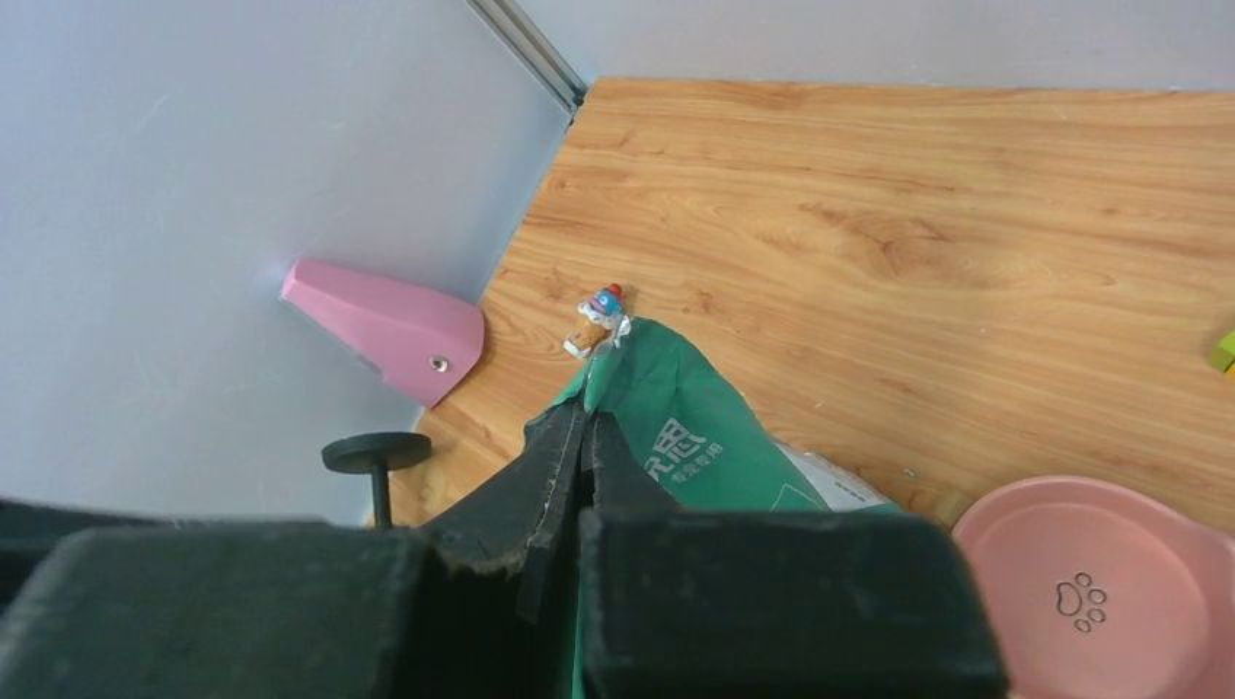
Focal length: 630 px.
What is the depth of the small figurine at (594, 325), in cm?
61.2
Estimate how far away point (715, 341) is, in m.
0.55
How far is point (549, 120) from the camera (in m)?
0.82
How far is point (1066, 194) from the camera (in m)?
0.44
